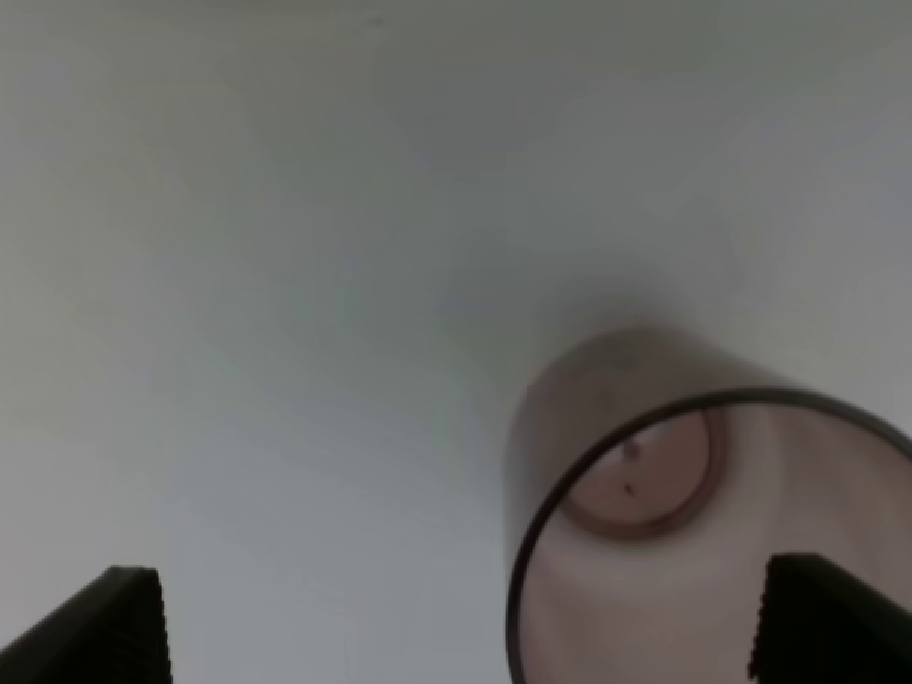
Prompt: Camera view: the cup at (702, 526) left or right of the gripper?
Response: Right

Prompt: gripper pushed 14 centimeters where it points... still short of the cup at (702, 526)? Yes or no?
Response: No

